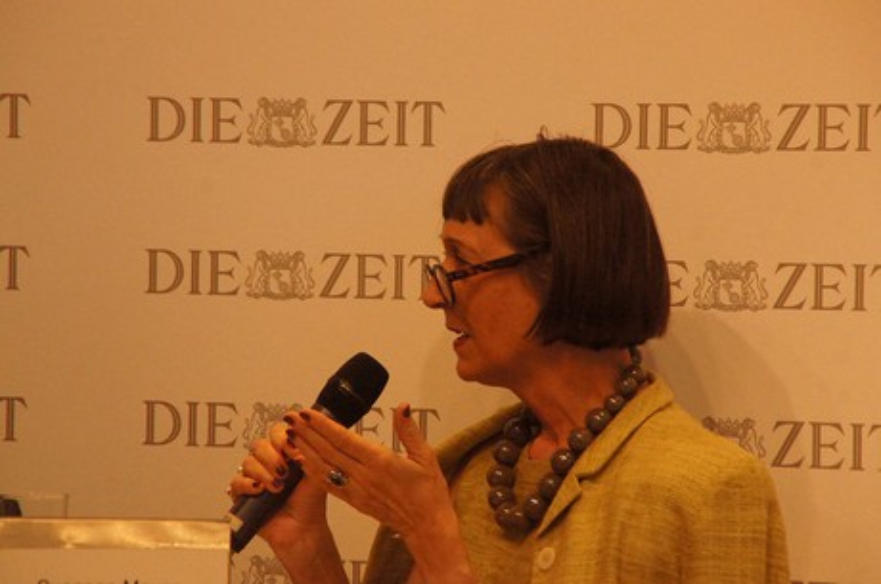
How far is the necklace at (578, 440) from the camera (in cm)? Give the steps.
Edges: (634, 347), (498, 525)
Actual span ≈ 21.8 cm
Span in the image = √((634 − 498)² + (525 − 347)²) = 224 px
Focal length ≈ 7280 px
Depth = focal length × actual span / span in the image = 7280 × 21.8 / 224 = 708.5 cm
